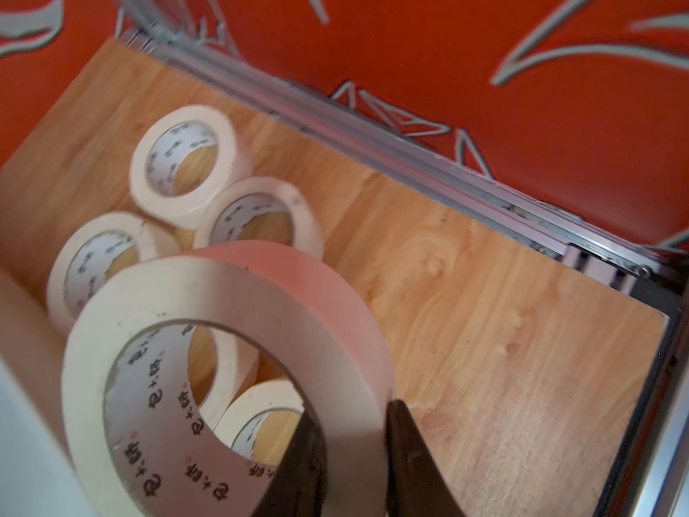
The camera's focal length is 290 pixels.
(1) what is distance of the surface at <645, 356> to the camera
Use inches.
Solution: 8.4 inches or so.
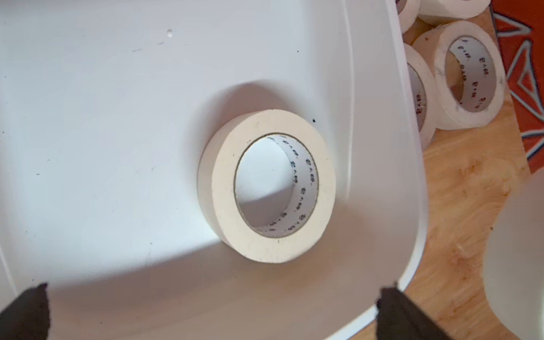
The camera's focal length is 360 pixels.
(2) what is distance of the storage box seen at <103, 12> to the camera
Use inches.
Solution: 10.3 inches or so.
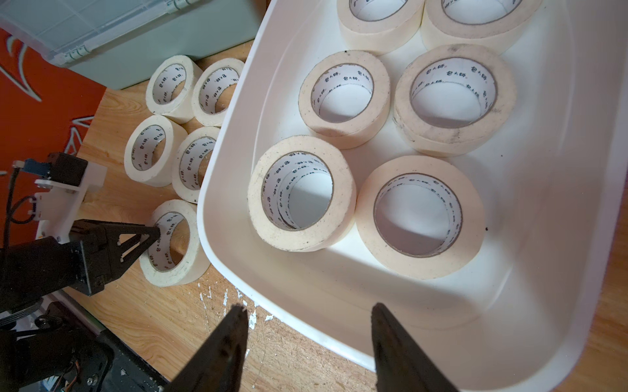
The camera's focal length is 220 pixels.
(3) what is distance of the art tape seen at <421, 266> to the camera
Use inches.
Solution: 6.6 inches or so.
